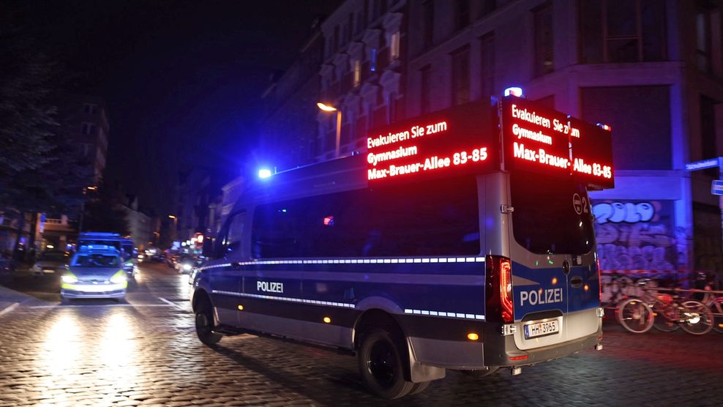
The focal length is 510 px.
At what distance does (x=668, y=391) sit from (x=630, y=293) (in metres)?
6.65

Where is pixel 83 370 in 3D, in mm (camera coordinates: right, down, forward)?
(-3588, 2155, 6523)

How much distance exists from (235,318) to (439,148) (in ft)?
15.3

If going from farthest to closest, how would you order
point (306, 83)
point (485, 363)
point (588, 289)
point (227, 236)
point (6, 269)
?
point (306, 83)
point (6, 269)
point (227, 236)
point (588, 289)
point (485, 363)

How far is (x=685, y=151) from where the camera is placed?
14664 millimetres

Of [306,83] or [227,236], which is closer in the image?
[227,236]

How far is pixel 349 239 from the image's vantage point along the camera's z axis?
632cm

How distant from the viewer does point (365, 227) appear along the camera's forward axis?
242 inches

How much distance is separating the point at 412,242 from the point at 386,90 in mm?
20300

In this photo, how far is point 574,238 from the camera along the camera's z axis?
18.6 feet

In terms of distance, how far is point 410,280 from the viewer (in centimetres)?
538

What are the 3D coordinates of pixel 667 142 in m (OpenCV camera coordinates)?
(9.00, -1.80, 14.91)

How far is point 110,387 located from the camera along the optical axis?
5.75 meters

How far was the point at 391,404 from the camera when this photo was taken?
5332 mm

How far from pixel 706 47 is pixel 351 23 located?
1930 cm

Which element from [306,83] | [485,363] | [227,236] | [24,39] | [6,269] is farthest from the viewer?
[306,83]

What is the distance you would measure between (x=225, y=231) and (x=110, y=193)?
63.3 m

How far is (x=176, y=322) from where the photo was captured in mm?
11258

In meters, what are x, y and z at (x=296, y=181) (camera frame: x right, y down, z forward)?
(-0.96, -0.33, 7.47)

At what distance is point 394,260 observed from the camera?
561cm

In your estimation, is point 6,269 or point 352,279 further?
point 6,269

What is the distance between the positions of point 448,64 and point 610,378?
16.2 metres

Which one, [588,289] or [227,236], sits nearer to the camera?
[588,289]
